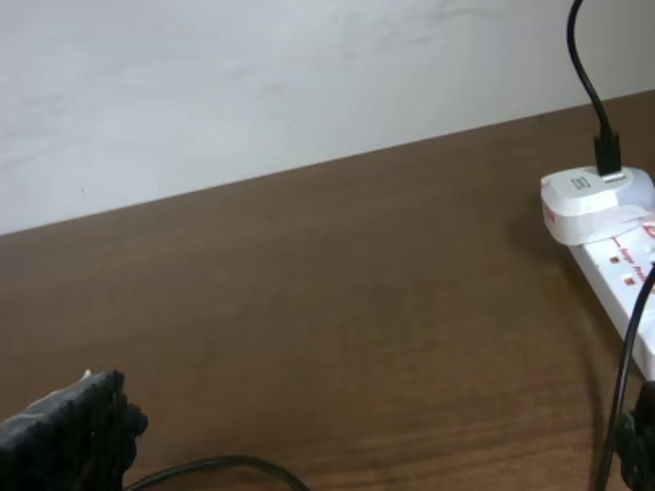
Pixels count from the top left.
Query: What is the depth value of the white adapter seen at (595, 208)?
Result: approx. 13.6 in
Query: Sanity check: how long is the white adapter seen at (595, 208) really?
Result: approx. 2.9 in
